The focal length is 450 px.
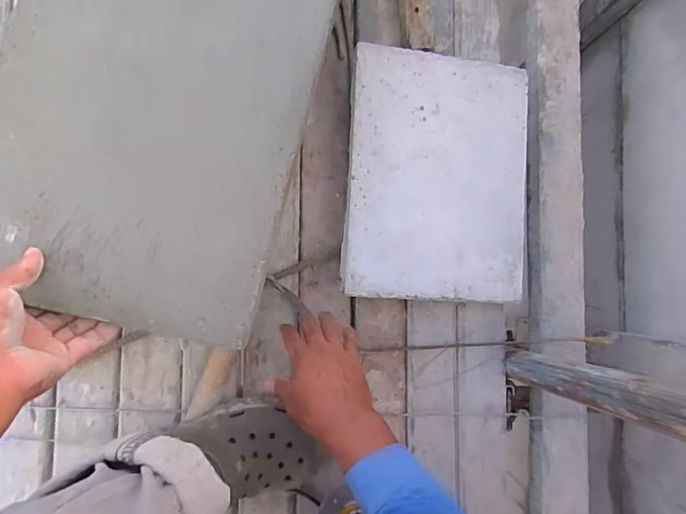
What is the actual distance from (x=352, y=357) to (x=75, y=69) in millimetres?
453

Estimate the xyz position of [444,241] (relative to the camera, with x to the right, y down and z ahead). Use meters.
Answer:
(0.144, -0.022, 0.626)

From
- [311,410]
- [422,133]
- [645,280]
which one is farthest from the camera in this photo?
[645,280]

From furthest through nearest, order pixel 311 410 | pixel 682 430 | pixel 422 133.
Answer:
pixel 422 133
pixel 311 410
pixel 682 430

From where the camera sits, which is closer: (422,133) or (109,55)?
(109,55)

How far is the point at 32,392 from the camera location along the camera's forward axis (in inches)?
14.37

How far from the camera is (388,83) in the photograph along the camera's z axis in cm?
62.2

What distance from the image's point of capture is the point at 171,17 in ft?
1.740

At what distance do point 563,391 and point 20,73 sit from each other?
711mm

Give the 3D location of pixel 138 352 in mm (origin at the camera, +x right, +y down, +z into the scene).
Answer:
(-283, 132, 632)

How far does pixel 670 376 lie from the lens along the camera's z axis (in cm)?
70.9

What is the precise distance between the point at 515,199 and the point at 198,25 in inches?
18.75

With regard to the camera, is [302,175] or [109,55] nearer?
[109,55]

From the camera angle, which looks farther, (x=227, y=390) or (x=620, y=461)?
(x=620, y=461)

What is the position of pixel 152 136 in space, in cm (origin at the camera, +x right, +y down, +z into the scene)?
(-20.5, -13.0, 49.1)

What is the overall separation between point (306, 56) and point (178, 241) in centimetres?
25.9

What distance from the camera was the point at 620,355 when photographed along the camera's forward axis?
2.877 ft

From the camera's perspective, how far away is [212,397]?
2.040ft

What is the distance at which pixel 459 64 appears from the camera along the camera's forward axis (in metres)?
0.643

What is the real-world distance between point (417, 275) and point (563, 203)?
0.924 ft

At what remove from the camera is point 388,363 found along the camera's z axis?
0.663 metres

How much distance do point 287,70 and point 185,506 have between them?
0.445 m

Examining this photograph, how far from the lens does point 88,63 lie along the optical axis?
0.508m
